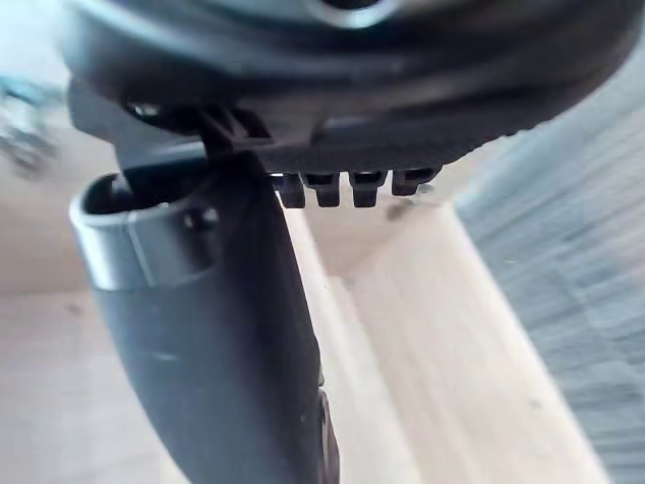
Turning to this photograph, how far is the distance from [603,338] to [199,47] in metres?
0.697

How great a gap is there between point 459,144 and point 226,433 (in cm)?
7.9

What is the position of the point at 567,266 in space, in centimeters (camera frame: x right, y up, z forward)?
(44.4, -4.5, 54.3)

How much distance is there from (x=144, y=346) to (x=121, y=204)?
0.087ft

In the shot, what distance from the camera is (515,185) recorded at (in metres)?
0.612

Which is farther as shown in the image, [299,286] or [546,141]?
[546,141]

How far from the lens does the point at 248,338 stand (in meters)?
0.061

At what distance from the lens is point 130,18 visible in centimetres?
4.1

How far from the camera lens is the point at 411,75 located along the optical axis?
0.153ft

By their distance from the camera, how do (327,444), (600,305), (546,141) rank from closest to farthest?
(327,444) < (600,305) < (546,141)

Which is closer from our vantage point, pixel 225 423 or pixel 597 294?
pixel 225 423

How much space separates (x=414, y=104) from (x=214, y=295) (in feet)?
0.157

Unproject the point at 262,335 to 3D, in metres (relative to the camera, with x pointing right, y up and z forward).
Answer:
(-0.012, -0.019, 0.063)

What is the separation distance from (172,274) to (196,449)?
45mm

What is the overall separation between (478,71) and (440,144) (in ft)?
0.055

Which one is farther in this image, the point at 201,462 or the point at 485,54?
the point at 201,462

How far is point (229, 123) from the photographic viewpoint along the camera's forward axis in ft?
0.177

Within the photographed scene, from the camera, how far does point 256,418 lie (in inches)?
2.63

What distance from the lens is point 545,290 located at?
0.564m

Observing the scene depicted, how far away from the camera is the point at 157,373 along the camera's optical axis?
0.198ft

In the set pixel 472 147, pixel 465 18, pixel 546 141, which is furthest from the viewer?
pixel 546 141

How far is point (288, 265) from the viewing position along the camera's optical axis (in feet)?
0.233

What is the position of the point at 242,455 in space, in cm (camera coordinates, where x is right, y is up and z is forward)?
(-1.8, -4.9, 6.9)
